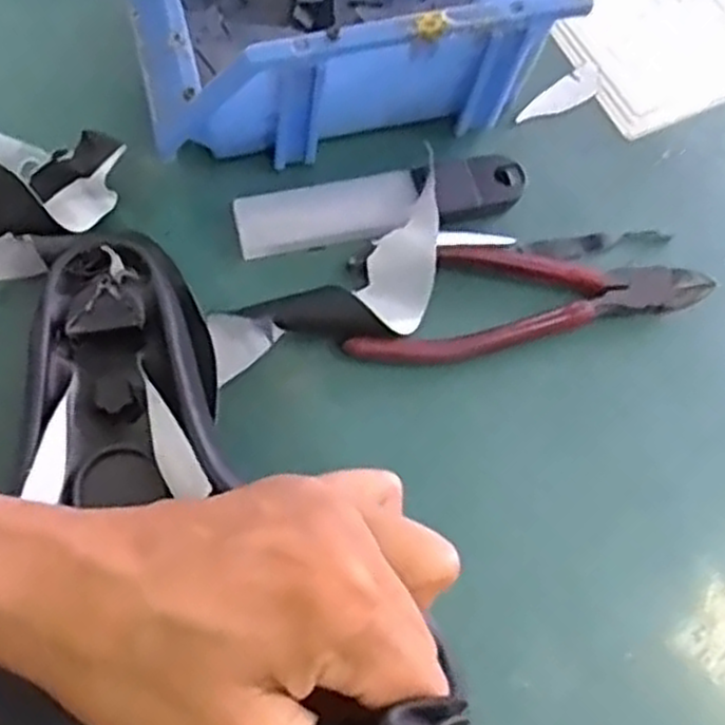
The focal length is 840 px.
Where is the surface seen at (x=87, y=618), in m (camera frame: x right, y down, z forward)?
(-0.061, 0.057, 0.184)

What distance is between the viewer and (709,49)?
1.404 feet

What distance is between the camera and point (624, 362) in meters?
0.37

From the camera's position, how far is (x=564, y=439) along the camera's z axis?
1.174ft

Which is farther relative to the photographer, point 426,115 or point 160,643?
point 426,115

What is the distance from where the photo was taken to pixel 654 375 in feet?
1.20

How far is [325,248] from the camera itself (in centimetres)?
36.0

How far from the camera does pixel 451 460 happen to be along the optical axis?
349 millimetres

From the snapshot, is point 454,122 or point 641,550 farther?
point 454,122

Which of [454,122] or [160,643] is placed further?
[454,122]

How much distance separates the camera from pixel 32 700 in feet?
0.83

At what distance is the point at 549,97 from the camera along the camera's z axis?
0.41m

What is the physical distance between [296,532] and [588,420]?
0.19m

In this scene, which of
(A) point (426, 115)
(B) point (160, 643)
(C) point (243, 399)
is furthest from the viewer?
(A) point (426, 115)

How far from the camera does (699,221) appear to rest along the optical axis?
39.1 centimetres

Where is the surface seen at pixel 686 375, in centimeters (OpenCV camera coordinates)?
(13.6, 0.5, 36.7)

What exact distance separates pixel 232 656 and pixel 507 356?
0.686 ft

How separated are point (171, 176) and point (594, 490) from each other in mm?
226

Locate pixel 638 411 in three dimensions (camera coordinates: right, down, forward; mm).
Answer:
(115, 20, 363)

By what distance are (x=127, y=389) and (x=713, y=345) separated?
0.25 meters

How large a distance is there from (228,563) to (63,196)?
220 millimetres

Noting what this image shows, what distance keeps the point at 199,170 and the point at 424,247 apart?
0.11 m

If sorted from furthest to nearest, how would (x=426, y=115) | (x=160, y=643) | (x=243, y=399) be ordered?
(x=426, y=115) → (x=243, y=399) → (x=160, y=643)
